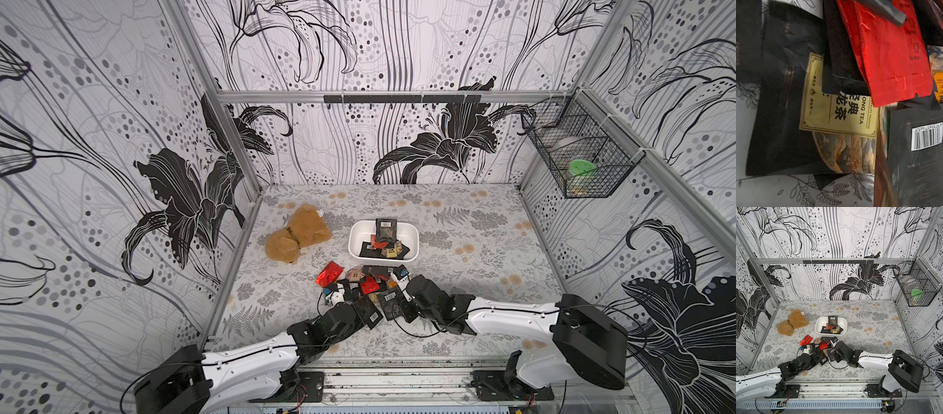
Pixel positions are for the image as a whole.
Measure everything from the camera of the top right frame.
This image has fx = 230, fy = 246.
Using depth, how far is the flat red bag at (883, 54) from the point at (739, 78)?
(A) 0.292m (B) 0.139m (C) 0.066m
(C)
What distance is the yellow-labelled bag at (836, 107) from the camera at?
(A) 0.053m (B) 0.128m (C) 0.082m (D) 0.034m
(B)
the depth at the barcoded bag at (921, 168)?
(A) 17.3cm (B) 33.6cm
(A)
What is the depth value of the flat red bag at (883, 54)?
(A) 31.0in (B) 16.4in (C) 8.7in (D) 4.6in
(D)
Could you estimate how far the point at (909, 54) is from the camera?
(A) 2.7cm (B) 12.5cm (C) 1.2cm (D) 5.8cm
(B)
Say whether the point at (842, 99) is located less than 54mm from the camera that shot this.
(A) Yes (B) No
(B)
